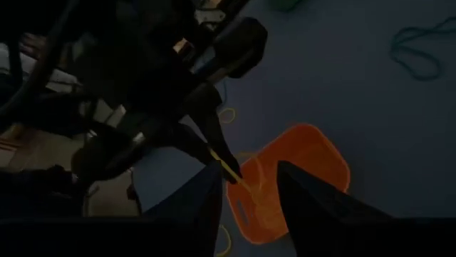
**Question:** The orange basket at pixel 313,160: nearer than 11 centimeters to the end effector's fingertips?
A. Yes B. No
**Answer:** B. No

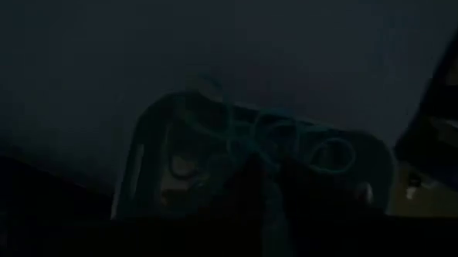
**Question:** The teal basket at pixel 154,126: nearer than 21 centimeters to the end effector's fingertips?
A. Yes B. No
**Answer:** A. Yes

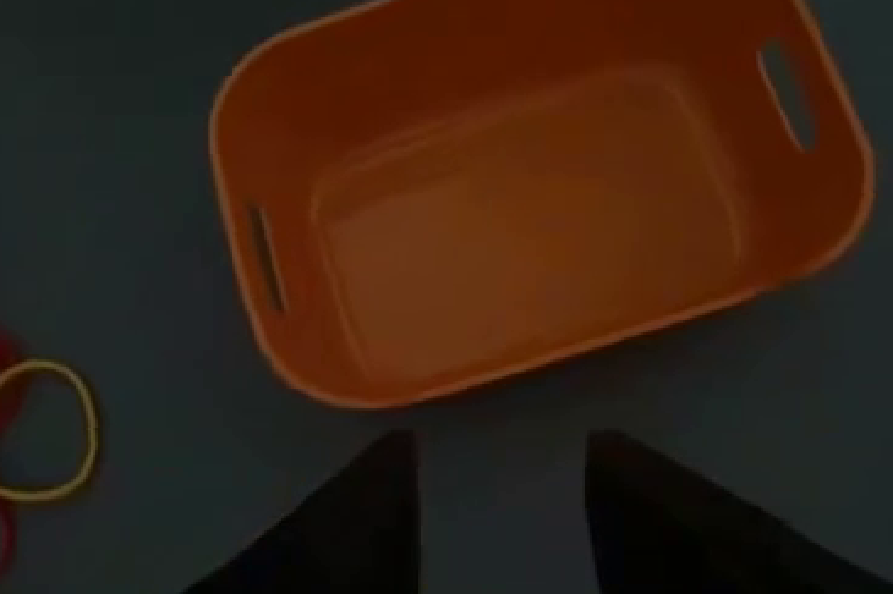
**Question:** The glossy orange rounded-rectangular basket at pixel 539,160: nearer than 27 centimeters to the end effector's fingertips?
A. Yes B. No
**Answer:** A. Yes

